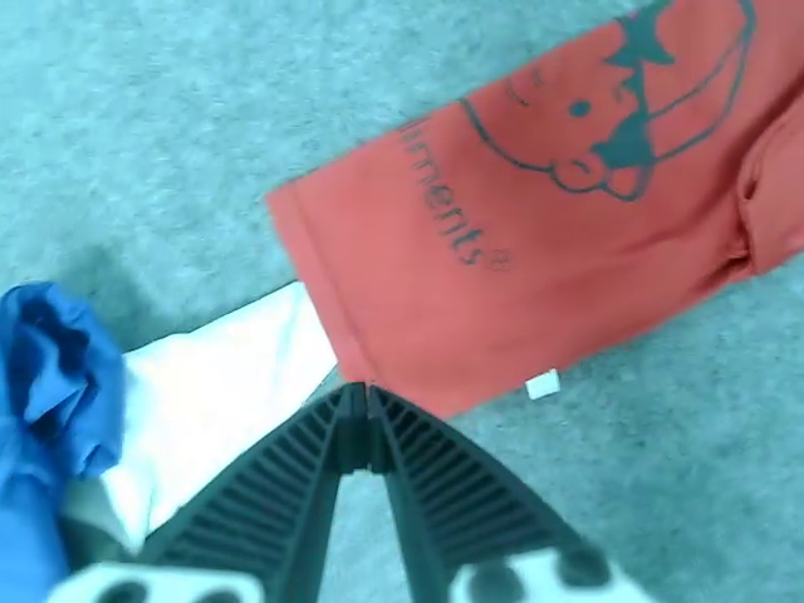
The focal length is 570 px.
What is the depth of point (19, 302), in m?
0.272
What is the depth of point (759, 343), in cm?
26.7
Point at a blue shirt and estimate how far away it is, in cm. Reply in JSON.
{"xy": [50, 378], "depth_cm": 25.8}
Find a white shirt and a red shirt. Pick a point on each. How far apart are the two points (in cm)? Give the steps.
White shirt: at (215, 402), depth ≈ 28.8 cm
Red shirt: at (528, 214), depth ≈ 28.4 cm
Gap across the image ≈ 18.4 cm
Depth gap = 28.8 - 28.4 = 0.4 cm
Distance = √(gap across the image² + depth gap²) = √(18.4² + 0.4²) = 18.4 cm
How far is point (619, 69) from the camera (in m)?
0.281
